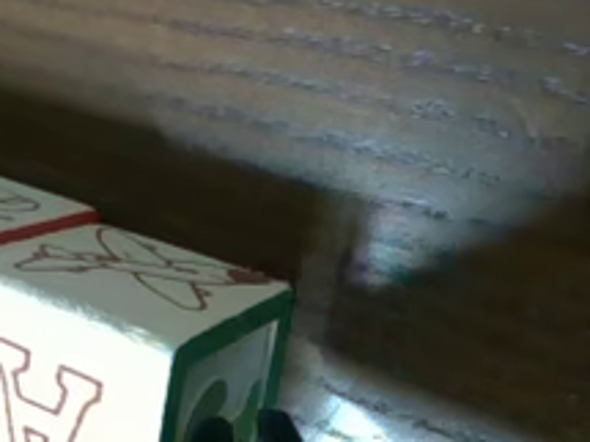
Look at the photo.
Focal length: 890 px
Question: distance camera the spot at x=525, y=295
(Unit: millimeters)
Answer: 102 mm.

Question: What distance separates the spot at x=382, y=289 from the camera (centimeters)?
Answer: 10.9 cm.

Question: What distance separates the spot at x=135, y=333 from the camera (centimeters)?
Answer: 8.8 cm.

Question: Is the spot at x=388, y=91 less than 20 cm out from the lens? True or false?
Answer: True.

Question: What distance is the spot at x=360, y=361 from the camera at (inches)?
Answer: 4.4 in.

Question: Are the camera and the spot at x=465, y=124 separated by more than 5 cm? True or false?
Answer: True.

